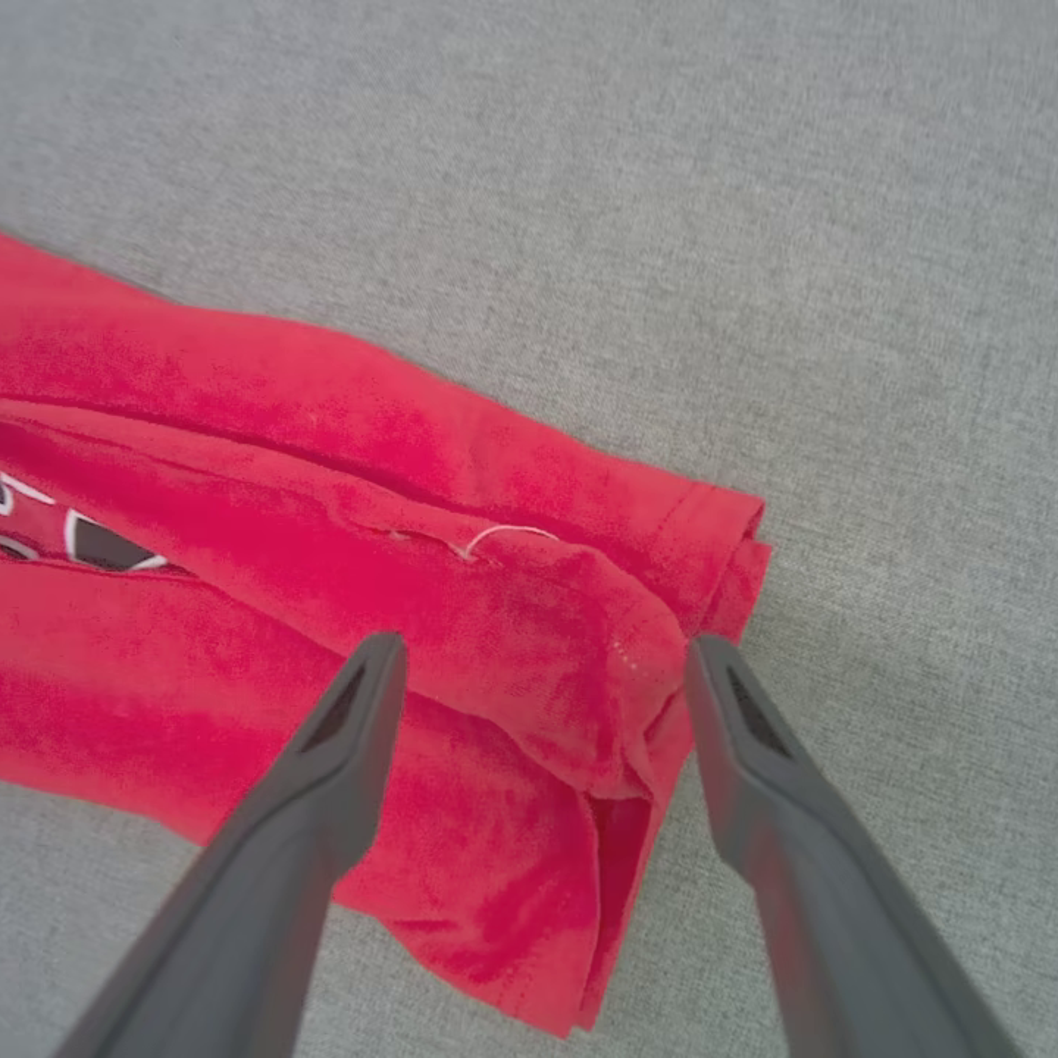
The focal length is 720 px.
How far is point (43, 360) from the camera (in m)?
0.182
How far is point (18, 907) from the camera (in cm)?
19.7
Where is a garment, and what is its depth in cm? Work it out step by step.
Pixel: (62, 501)
Edges: (0, 777), (188, 307)
Apparent span = √((188 - 0)² + (777 - 307)²) = 506 px
Actual span ≈ 12.9 cm
Depth = focal length × actual span / apparent span = 720 × 12.9 / 506 = 18.4 cm
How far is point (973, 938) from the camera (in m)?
0.164
